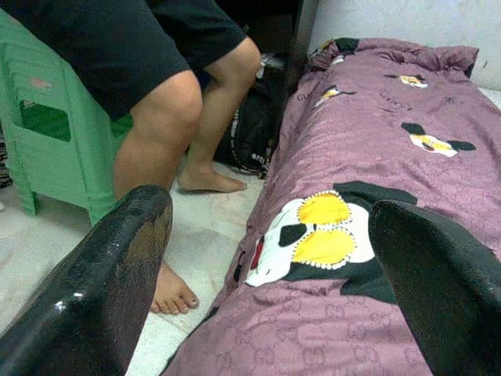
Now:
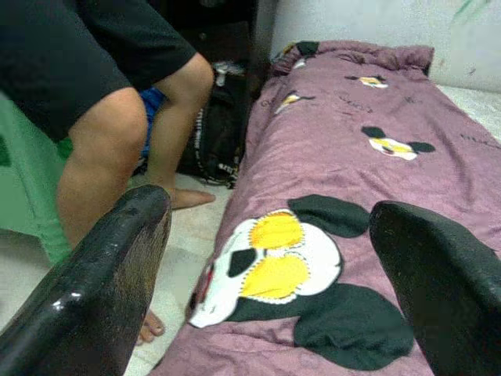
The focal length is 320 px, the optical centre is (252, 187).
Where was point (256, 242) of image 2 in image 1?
[305, 218]
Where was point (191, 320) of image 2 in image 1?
[246, 281]
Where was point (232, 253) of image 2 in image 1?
[282, 227]
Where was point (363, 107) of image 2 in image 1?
[403, 105]
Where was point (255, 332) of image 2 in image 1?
[308, 289]
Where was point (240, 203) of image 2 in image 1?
[285, 185]
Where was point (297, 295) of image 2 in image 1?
[347, 262]
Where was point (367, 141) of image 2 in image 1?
[407, 136]
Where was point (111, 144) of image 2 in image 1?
[169, 123]
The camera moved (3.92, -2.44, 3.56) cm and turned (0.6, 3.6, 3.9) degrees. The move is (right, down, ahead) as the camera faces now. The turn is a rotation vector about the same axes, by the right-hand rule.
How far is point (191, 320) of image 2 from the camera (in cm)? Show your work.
Match in image 1: (246, 281)
Lens distortion: small
Without the rotation = (246, 281) rotated by (-0.6, -3.6, -3.9) degrees = (232, 286)
Parallax in x = 232 - 191 = 41 px
Pixels from centre = 232 - 252 = -20 px
Depth = (focal length × move right - pixels from centre × move ahead) / parallax = (320 × 3.92 - (-20) × 3.56) / 41 = (1254.4 - (-71.2)) / 41 = 1325.6 / 41 = 32.3 cm
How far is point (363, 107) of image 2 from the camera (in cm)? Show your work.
Match in image 1: (403, 105)
Lens distortion: small
Without the rotation = (403, 105) rotated by (-0.6, -3.6, -3.9) degrees = (373, 102)
Parallax in x = 373 - 363 = 10 px
Pixels from centre = 373 - 252 = 121 px
Depth = (focal length × move right - pixels from centre × move ahead) / parallax = (320 × 3.92 - 121 × 3.56) / 10 = (1254.4 - 430.76) / 10 = 823.64 / 10 = 82.4 cm
